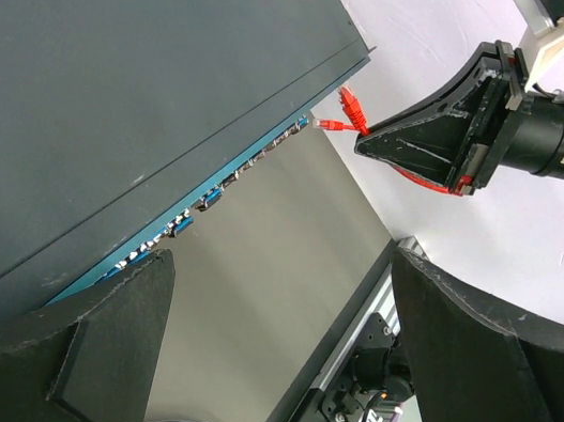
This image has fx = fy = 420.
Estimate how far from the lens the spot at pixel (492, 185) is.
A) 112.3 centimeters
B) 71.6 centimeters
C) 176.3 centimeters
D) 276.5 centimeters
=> B)
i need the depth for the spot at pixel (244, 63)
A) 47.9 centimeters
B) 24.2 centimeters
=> B)
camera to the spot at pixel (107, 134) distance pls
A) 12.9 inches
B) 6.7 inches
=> B)
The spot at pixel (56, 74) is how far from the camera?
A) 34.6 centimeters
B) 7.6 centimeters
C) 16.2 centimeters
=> C)
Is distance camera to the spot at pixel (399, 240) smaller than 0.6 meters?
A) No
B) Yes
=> A)
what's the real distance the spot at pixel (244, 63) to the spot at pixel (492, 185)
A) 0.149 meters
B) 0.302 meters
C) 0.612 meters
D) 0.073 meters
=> C)
